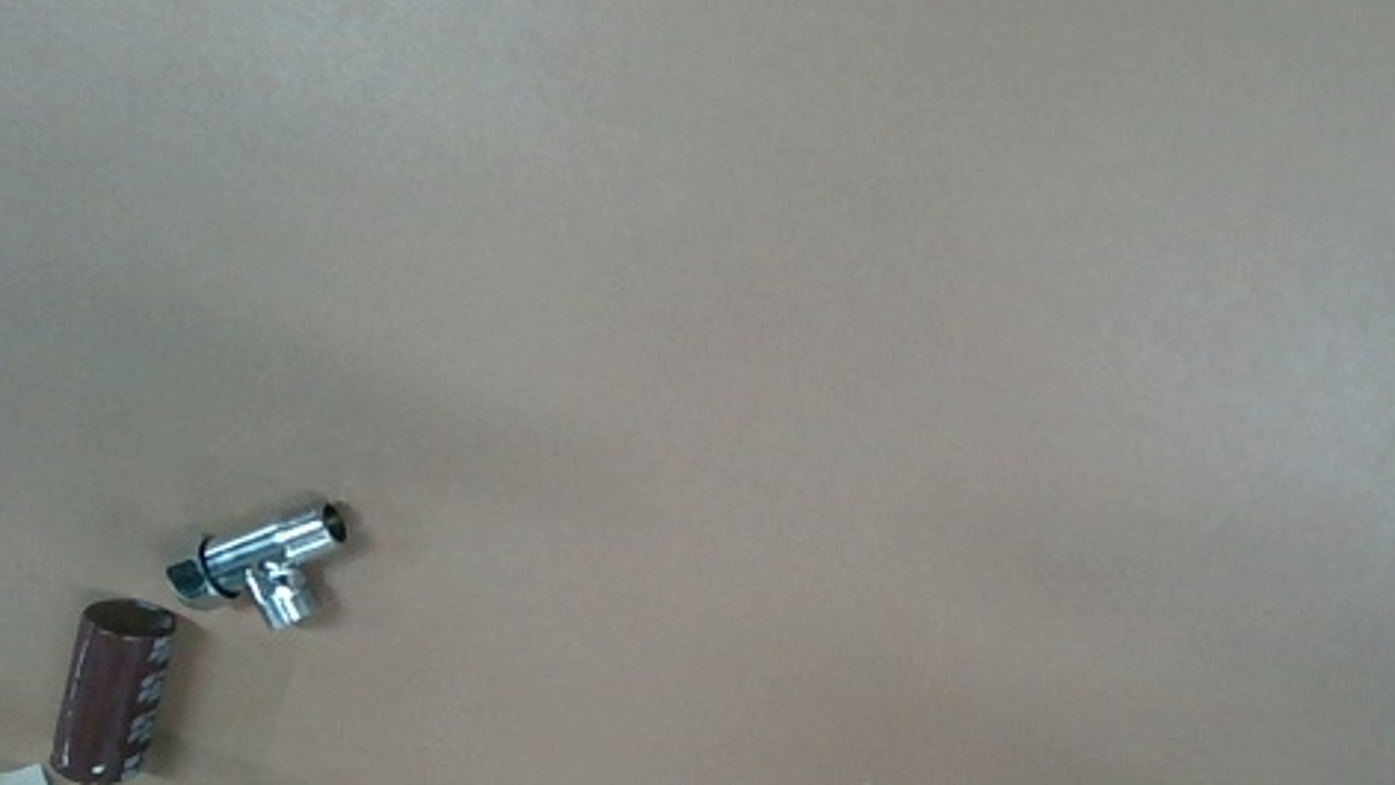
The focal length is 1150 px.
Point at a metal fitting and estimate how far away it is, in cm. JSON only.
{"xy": [259, 561], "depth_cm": 39.5}
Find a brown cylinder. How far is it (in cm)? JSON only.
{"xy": [122, 650], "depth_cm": 39.5}
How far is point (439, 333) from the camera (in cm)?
39.7
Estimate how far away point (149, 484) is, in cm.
40.9
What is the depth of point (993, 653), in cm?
42.0
